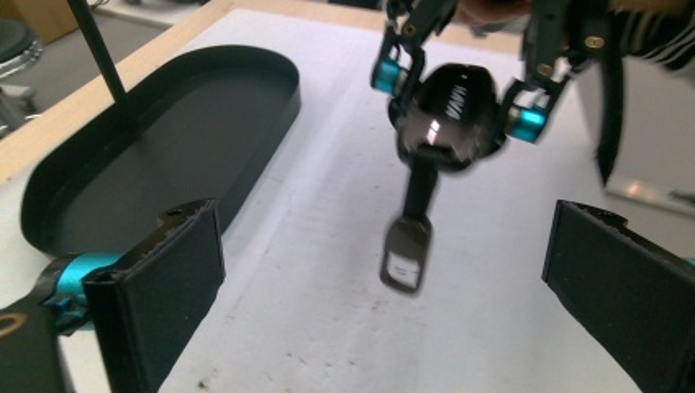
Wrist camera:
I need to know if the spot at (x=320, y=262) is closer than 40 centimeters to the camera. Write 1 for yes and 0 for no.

1

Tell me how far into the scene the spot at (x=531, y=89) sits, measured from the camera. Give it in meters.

0.162

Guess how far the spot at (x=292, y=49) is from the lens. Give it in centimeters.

47.1

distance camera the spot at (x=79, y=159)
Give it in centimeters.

30.5

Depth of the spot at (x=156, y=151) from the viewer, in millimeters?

335

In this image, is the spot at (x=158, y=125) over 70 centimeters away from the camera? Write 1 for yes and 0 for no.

0

